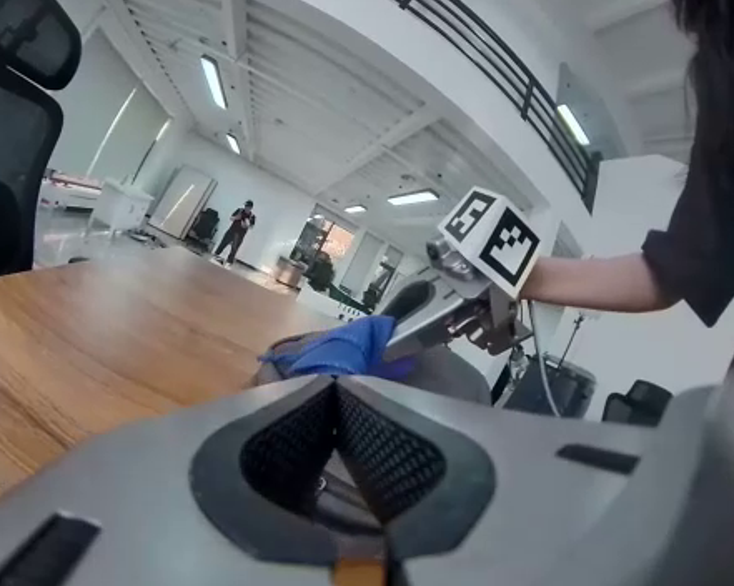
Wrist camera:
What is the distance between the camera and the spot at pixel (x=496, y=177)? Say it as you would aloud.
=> two hundred fifty-four centimetres
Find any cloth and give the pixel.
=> (x=338, y=352)
